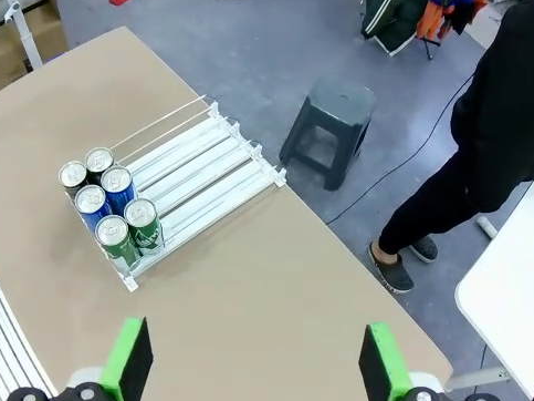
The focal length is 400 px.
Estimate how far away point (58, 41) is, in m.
1.824
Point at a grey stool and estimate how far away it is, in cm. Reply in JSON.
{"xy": [331, 125], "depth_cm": 157.0}
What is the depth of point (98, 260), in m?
0.711
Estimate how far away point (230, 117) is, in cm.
201.1
